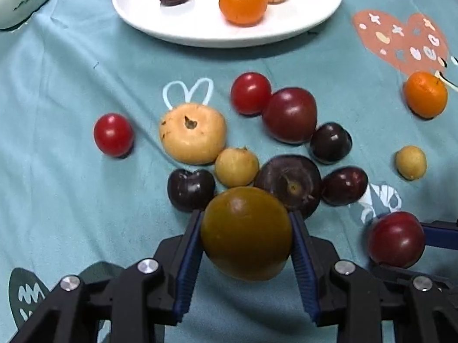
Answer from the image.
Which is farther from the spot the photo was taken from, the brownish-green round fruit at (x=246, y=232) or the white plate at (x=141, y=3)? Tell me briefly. That would be the white plate.
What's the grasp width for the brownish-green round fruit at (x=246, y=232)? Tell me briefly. Maybe 3.6 cm.
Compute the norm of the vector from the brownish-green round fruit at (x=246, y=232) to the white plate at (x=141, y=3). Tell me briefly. About 27.1 cm, straight-line.
